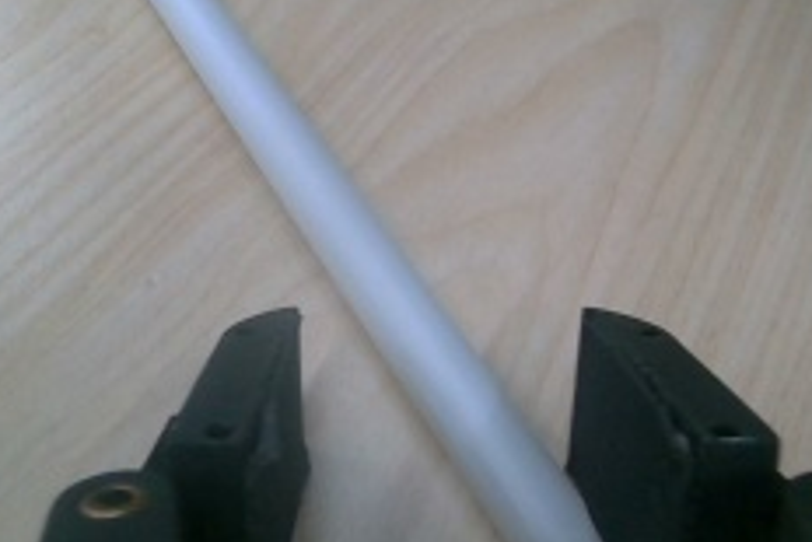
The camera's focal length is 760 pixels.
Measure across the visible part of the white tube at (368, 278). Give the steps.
Actual span ≈ 1.2 cm
Edge pixels: (343, 296), (404, 255)
Span in the image = √((404 − 343)² + (296 − 255)²) = 73 px
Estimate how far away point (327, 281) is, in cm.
12.3
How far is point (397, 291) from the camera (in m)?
0.119
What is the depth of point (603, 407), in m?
0.086
